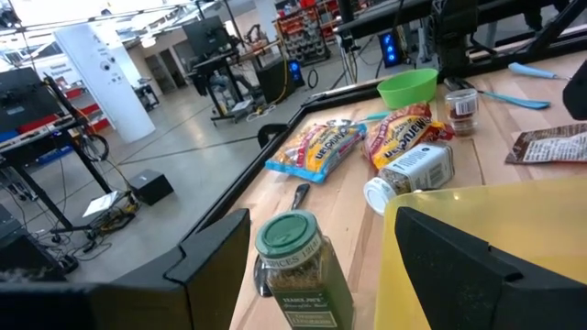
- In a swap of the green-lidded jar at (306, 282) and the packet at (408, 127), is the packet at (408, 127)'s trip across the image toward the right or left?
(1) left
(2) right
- 1
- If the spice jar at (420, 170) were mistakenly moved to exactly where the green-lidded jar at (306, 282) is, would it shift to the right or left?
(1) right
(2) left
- 2
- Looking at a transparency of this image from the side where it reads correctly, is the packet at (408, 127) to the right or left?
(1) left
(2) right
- 2
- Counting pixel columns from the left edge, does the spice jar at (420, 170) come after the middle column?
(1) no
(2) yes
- 2
